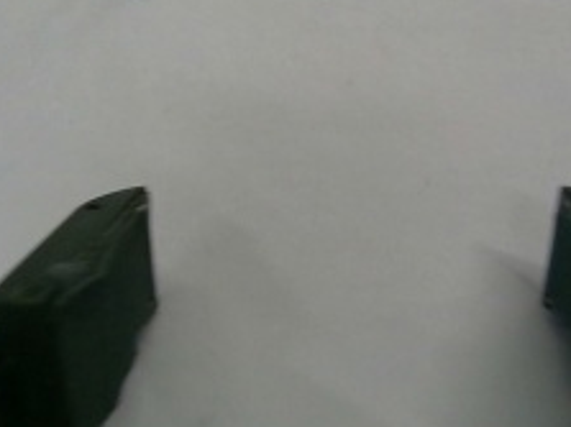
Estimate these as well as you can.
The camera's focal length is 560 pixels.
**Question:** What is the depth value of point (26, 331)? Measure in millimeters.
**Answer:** 64 mm

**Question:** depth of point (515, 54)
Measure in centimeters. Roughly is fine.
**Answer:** 14 cm

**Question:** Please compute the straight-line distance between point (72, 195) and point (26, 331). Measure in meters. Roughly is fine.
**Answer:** 0.06 m

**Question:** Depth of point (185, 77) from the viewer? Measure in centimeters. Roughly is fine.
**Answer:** 14 cm

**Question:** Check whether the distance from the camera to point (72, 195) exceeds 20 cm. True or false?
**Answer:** false

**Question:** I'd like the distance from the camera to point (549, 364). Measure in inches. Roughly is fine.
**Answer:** 4 in

